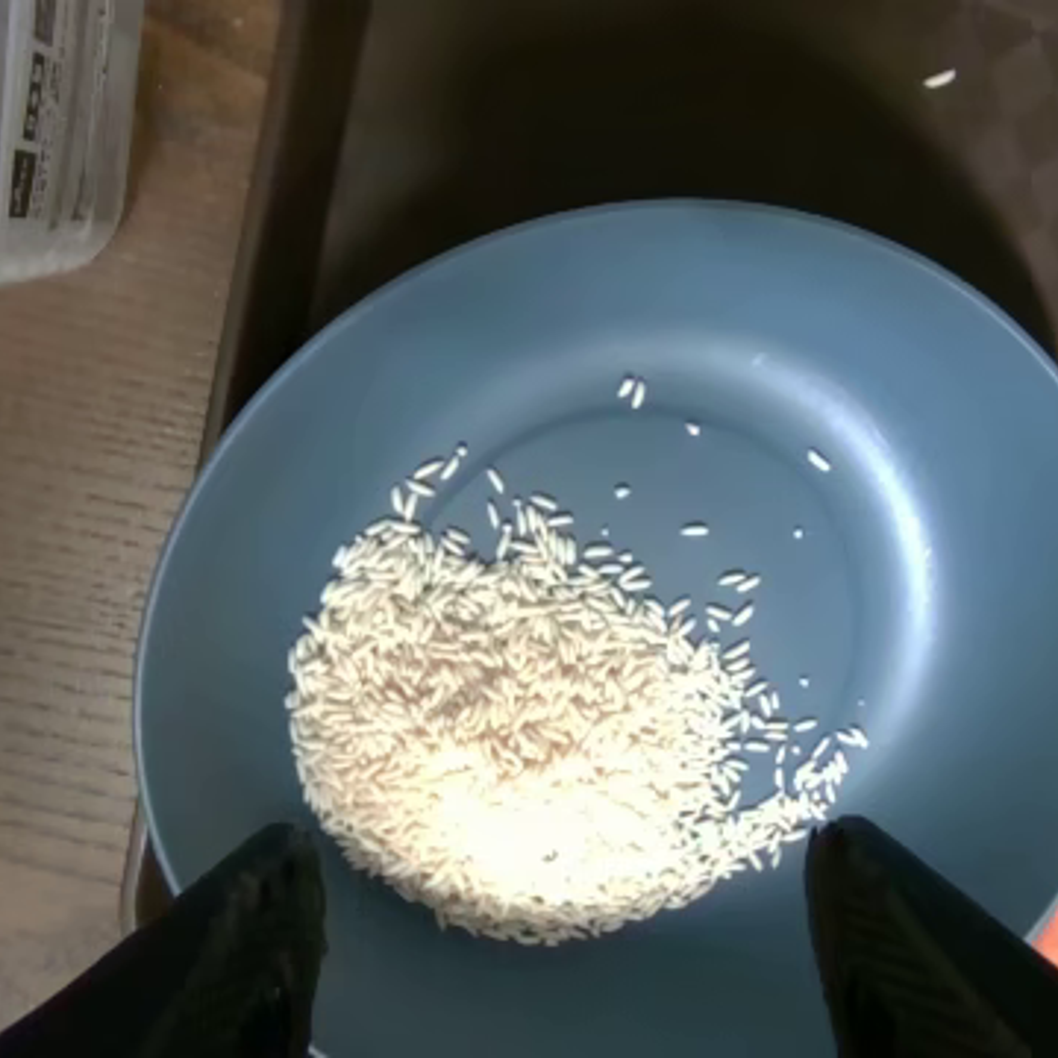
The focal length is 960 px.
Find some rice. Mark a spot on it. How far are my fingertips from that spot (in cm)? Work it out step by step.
Where the fingertips would meet: at (559, 868), depth ~ 9.5 cm
Rice: at (518, 718), depth ~ 22.5 cm
Ahead = object depth - fingertip depth = 22.5 - 9.5 = 13.0 cm
Right of the fingertips ~ -1.1 cm
Down from the fingertips ~ 1.1 cm
Distance = sqrt(ahead**2 + right**2 + down**2) = sqrt(13.0**2 + (-1.1)**2 + 1.1**2) = 13.1 cm
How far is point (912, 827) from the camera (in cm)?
23.6
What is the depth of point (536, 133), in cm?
19.9
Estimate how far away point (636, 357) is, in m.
0.21
